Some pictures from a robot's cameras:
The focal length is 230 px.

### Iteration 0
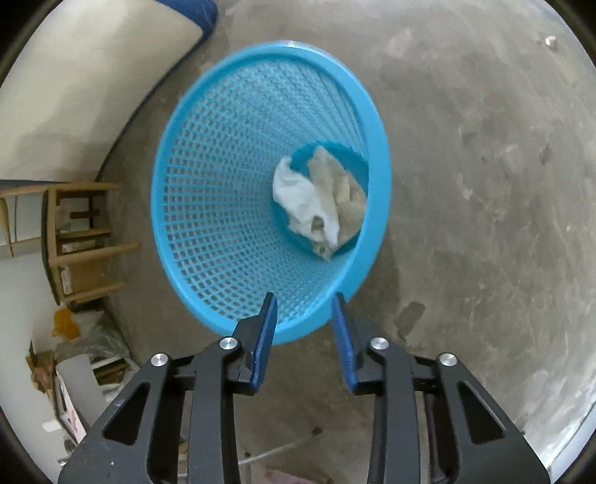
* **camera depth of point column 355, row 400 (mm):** 315
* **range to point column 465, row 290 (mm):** 229
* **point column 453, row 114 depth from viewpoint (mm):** 209

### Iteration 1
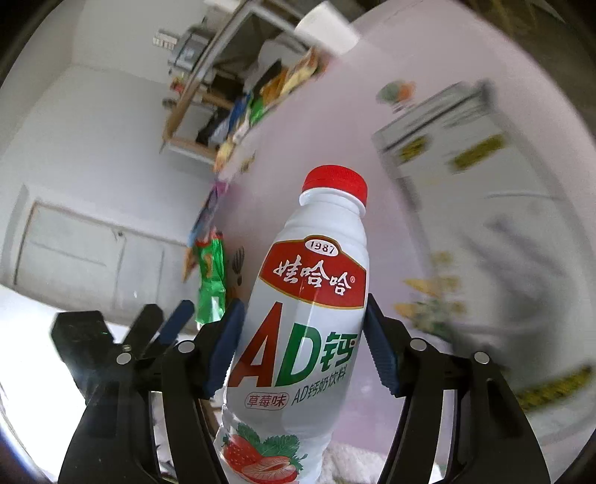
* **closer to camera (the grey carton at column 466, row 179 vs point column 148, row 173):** grey carton at column 466, row 179
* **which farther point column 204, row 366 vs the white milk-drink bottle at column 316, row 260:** white milk-drink bottle at column 316, row 260

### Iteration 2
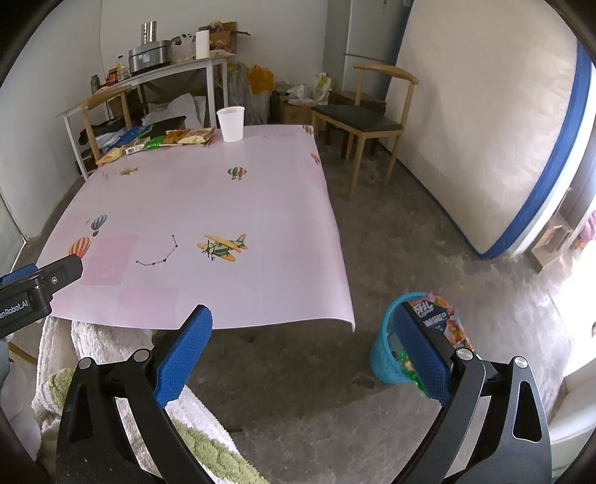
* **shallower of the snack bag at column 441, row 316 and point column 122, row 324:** point column 122, row 324
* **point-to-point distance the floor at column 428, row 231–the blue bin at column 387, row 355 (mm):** 775
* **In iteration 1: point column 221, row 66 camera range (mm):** 1502
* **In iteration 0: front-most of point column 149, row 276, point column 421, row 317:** point column 421, row 317
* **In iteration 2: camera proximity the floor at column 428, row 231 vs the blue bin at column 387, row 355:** blue bin
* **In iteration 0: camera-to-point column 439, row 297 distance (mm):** 246
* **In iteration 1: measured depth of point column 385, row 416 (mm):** 102
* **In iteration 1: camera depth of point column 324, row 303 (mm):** 86
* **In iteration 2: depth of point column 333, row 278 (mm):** 259
